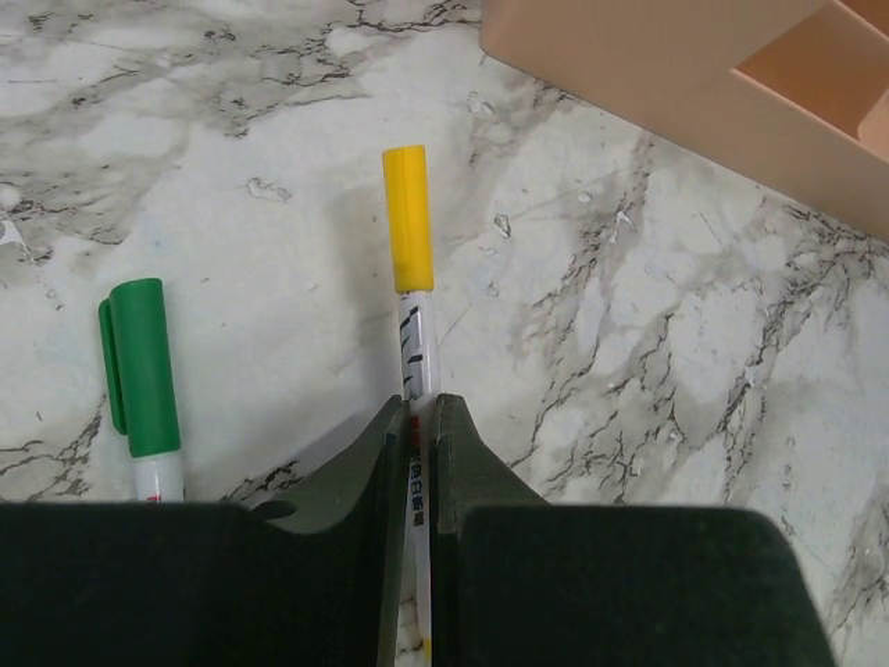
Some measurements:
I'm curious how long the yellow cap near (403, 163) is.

Approximately 34 mm.

